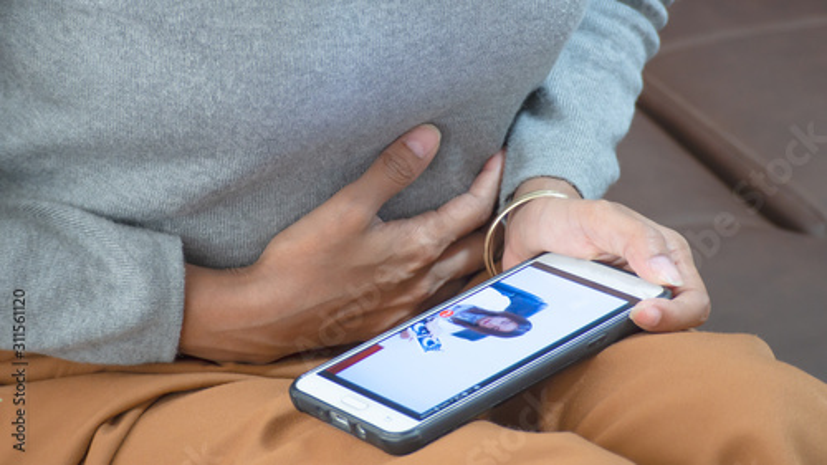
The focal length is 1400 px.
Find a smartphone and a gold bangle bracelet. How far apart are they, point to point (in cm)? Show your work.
Smartphone: at (472, 353), depth ≈ 50.7 cm
Gold bangle bracelet: at (505, 214), depth ≈ 59.3 cm
Gap across the image ≈ 5.4 cm
Depth gap = 59.3 − 50.7 = 8.6 cm
Distance = √(gap across the image² + depth gap²) = √(5.4² + 8.6²) = 10.2 cm
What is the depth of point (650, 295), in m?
0.53
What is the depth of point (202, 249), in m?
0.56
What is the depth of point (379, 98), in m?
0.54
